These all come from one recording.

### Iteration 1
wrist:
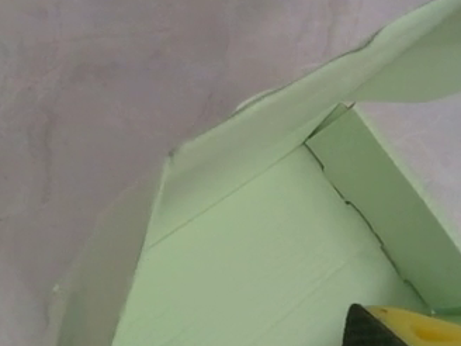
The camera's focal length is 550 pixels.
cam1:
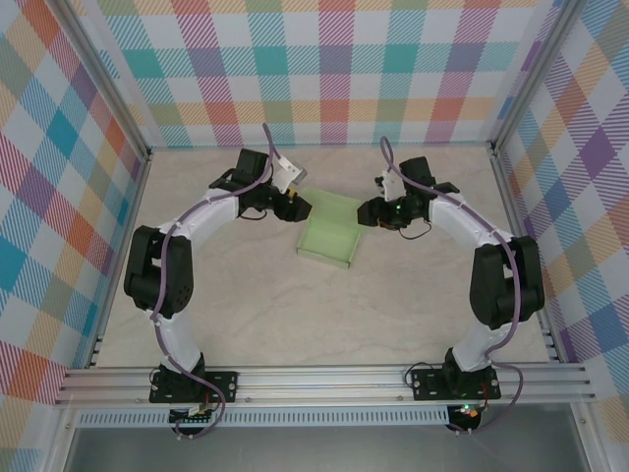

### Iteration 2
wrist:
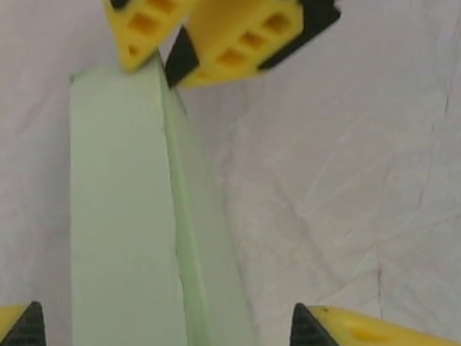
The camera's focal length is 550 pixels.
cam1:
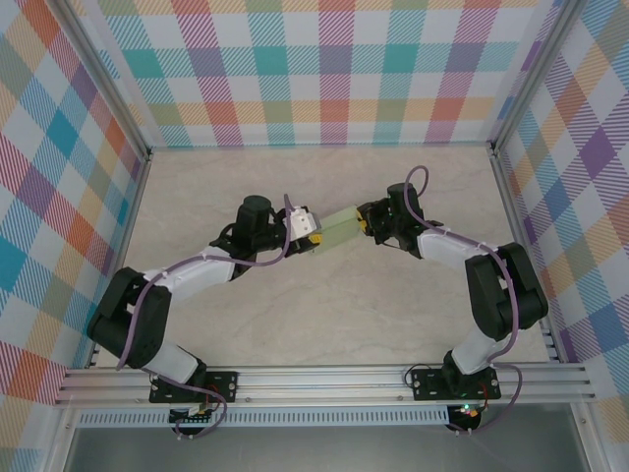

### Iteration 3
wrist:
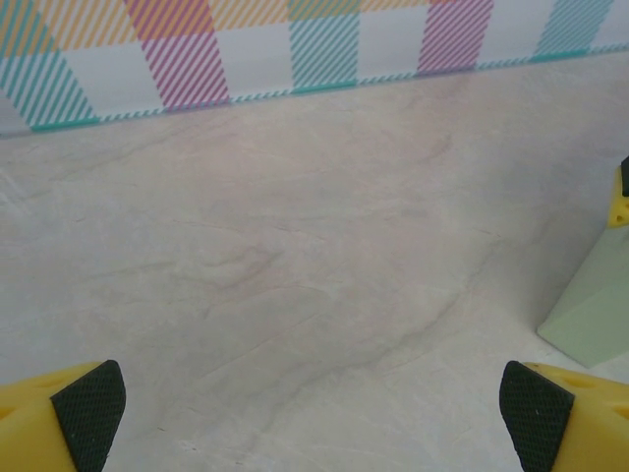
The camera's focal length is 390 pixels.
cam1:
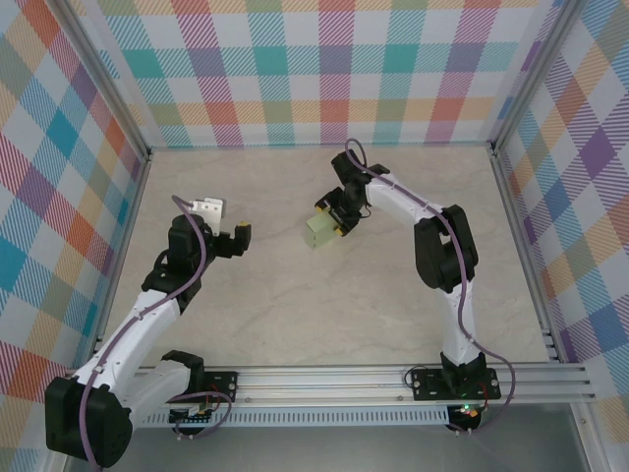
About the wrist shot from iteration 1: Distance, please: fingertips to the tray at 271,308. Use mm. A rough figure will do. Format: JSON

{"answer_mm": 161}

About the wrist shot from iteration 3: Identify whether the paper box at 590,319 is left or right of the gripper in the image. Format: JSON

{"answer": "right"}

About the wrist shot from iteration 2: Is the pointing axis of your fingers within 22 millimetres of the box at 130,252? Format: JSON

{"answer": false}

